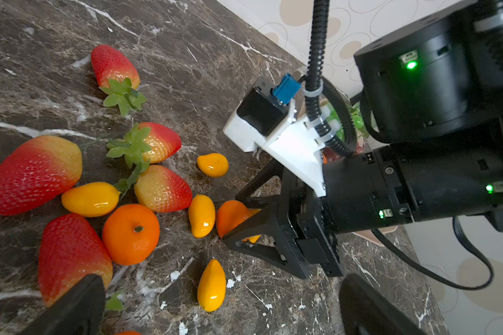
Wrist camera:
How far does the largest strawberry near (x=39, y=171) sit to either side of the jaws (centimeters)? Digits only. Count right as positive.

-12.0

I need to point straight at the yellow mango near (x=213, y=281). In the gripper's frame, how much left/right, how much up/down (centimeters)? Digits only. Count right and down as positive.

[-0.5, 10.5]

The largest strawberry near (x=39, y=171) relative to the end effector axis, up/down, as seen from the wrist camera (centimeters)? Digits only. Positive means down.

-0.3

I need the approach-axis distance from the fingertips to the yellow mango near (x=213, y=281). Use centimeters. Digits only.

8.2

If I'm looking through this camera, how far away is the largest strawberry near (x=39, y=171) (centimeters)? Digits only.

16.2

